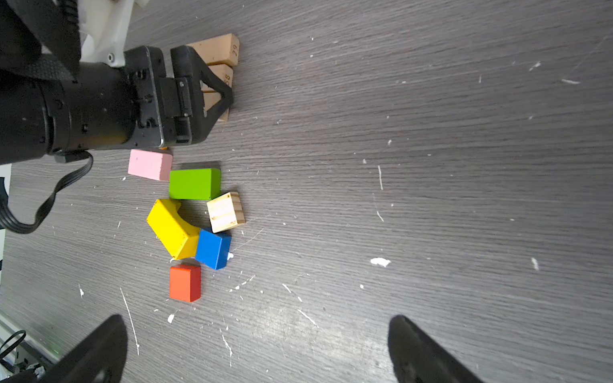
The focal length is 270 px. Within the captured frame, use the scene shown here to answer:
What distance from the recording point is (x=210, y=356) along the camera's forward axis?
0.260 m

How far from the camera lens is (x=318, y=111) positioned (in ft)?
0.745

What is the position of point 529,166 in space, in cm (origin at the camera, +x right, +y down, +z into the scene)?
(12.6, -1.5, 18.0)

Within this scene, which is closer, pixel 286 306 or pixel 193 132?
pixel 193 132

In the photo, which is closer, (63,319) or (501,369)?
(501,369)

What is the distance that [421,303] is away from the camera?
0.648 feet

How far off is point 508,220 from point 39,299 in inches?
24.99

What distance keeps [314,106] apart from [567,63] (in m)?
0.148

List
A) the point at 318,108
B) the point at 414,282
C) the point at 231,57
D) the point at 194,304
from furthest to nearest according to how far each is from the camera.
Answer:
1. the point at 194,304
2. the point at 231,57
3. the point at 318,108
4. the point at 414,282

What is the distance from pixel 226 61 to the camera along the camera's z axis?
0.826 ft

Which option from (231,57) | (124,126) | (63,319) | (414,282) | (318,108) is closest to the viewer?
(124,126)

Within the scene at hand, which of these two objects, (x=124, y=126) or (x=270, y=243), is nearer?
(x=124, y=126)

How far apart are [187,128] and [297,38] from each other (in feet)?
0.420

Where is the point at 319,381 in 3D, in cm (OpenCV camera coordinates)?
(0.7, 13.6, 22.1)

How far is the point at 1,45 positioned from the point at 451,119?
24.1 centimetres

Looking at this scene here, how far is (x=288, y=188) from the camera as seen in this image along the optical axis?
0.235 m

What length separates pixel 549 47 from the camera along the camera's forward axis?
0.178 metres

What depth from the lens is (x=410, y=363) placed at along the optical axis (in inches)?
3.54

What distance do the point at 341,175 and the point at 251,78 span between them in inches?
5.02

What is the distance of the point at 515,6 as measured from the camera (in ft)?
0.601

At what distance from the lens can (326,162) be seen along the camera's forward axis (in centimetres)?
22.3

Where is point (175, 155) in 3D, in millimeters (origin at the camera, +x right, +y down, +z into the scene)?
(-153, -39, 288)

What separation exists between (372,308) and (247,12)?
0.893 feet
